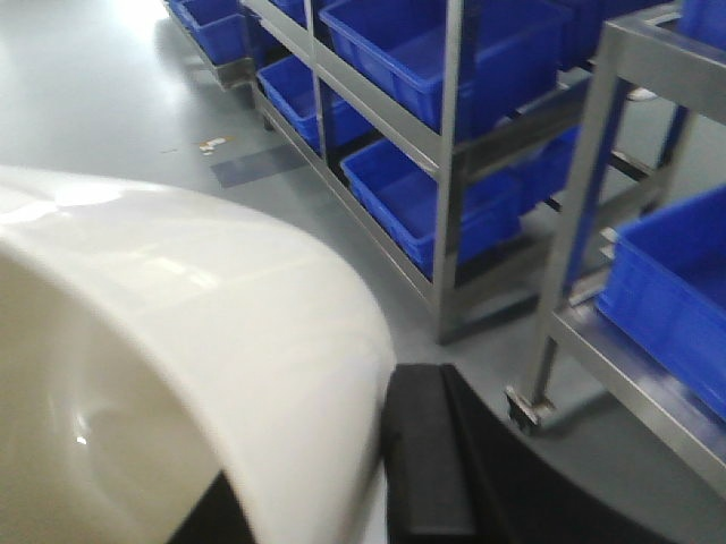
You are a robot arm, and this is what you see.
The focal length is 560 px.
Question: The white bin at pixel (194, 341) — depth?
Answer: 7.7 cm

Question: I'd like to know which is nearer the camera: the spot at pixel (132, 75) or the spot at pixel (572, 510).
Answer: The spot at pixel (572, 510)

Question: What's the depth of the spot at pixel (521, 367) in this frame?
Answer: 132.0 cm

